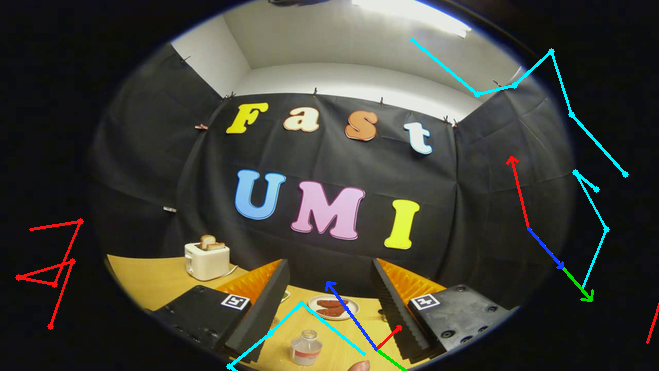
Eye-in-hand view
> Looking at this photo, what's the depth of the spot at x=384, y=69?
About 122.0 centimetres.
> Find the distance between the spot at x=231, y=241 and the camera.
About 85.3 centimetres.
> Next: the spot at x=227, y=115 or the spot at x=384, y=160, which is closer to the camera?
The spot at x=384, y=160.
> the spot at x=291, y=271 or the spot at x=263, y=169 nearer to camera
The spot at x=291, y=271.
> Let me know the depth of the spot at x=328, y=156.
About 93.6 centimetres.
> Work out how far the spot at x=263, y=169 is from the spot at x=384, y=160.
About 71.1 centimetres.
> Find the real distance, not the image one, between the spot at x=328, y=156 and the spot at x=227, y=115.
About 106.0 centimetres.
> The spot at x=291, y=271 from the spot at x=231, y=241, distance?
About 42.2 centimetres.
